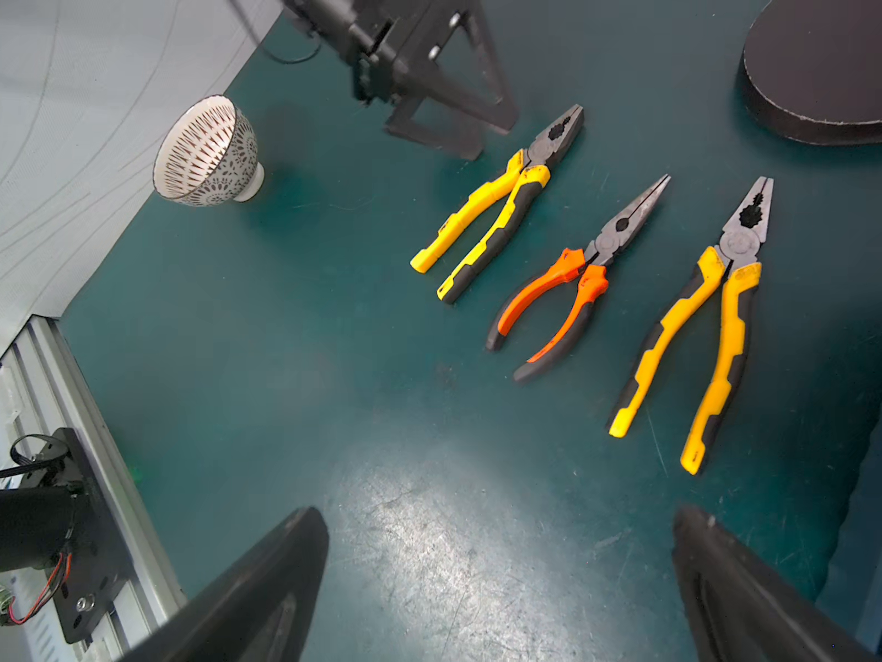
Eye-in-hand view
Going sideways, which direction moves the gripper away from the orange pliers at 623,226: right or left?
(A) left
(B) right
A

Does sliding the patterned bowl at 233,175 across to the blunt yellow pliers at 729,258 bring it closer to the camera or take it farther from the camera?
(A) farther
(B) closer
B

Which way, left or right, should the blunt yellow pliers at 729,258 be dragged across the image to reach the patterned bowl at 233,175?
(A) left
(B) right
A

